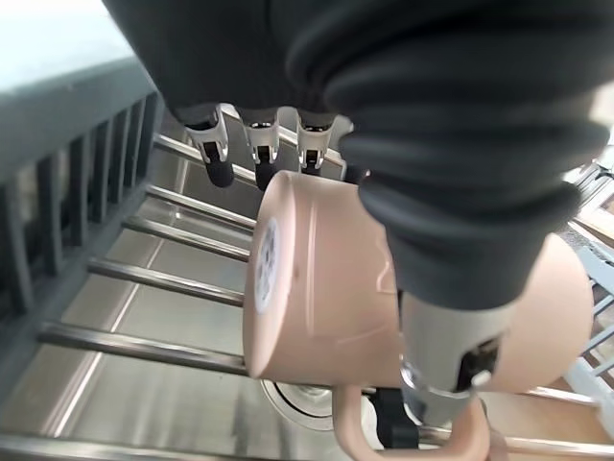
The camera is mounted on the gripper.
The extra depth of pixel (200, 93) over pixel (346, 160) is 0.02 metres.
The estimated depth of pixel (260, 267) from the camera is 0.12 metres.
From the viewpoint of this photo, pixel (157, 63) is 0.07 metres away.
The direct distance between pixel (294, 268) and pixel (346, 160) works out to 0.03 metres.
